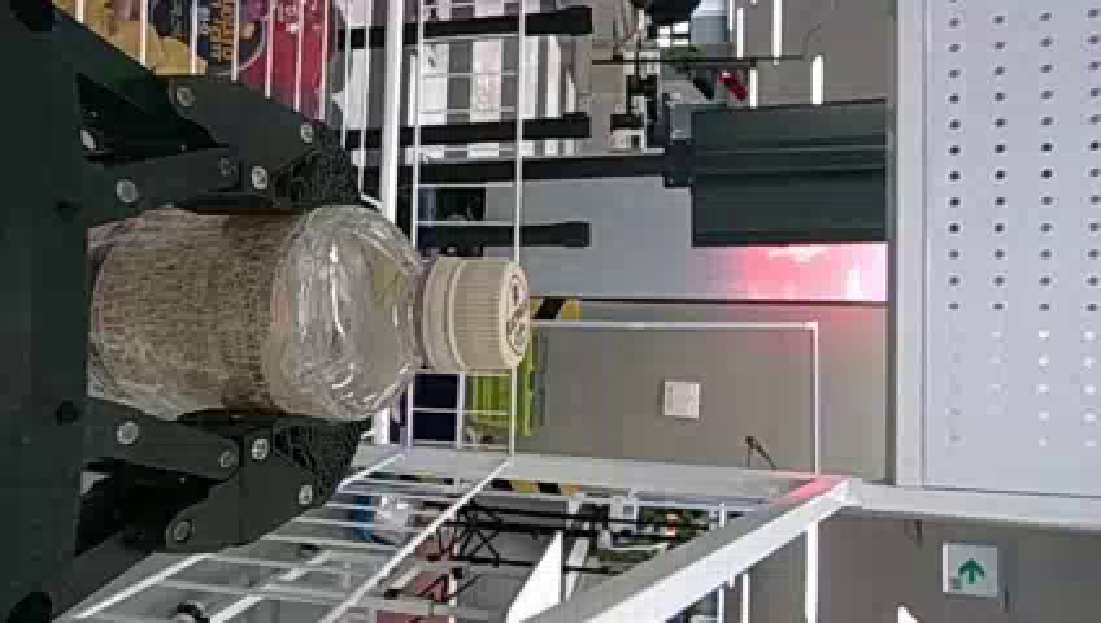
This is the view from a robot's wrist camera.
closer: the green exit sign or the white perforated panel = the white perforated panel
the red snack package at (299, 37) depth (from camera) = 16.2 in
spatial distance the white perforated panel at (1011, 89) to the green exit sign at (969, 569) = 117.6 in
